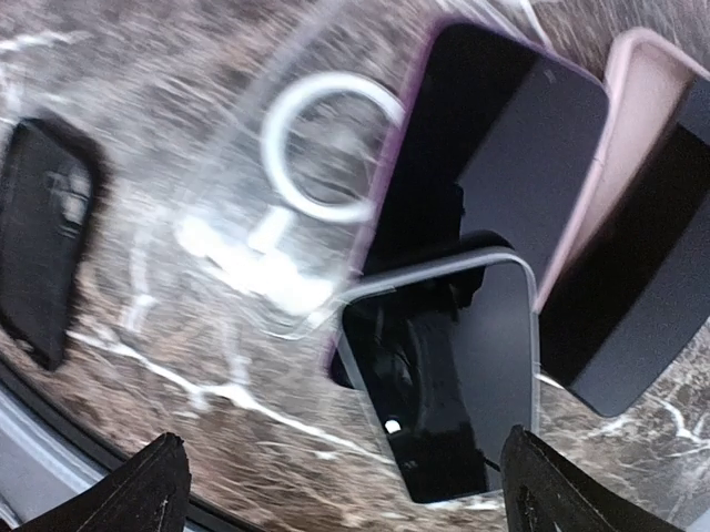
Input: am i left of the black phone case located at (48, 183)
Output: no
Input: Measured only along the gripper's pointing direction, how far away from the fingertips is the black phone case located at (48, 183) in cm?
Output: 9.7
